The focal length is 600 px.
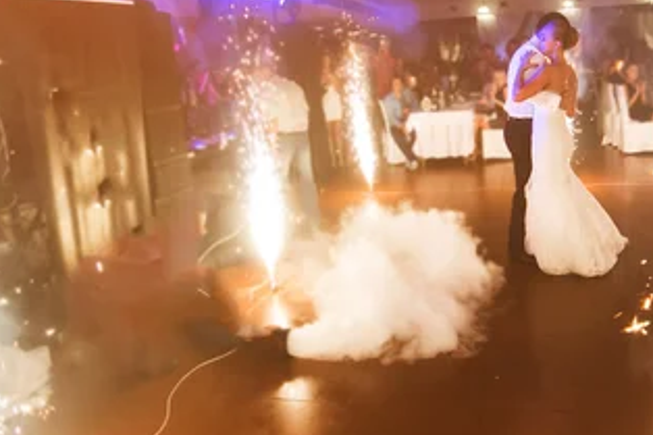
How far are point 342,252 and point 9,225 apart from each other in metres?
2.27

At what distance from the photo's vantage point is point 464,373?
3.02 meters

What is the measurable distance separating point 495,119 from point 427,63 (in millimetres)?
5930

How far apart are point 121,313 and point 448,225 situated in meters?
2.81

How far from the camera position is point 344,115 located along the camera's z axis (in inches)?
353

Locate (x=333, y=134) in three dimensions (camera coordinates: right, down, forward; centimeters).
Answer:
(13, -121, 871)

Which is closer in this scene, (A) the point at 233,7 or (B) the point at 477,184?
(B) the point at 477,184

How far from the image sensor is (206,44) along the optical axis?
946 centimetres

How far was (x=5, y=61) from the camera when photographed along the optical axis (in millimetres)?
4074

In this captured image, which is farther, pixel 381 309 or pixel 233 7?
pixel 233 7

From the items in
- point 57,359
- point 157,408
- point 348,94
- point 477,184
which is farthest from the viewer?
point 348,94

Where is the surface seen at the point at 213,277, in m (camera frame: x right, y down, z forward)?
(-0.81, 0.43, 4.84)

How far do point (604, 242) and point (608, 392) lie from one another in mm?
1790

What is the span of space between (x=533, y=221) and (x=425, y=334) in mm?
1445

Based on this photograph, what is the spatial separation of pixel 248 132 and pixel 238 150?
0.31m

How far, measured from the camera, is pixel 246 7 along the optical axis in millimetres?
11447

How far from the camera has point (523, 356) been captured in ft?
10.2

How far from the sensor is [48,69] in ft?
14.3

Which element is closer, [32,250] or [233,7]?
[32,250]

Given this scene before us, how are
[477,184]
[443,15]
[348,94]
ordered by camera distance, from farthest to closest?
1. [443,15]
2. [348,94]
3. [477,184]

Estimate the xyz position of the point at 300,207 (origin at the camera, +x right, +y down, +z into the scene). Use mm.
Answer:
(-224, -121, 6133)

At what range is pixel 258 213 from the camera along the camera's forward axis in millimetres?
6416

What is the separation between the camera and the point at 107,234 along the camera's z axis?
16.5 feet
